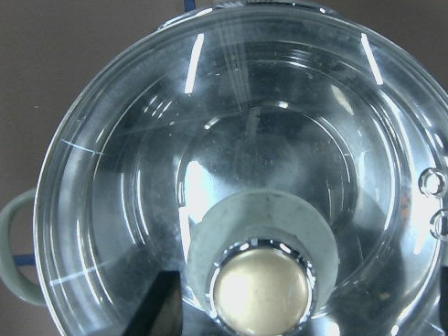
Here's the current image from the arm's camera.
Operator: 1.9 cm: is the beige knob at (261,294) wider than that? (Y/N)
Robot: Y
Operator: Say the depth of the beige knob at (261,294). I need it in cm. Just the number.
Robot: 16
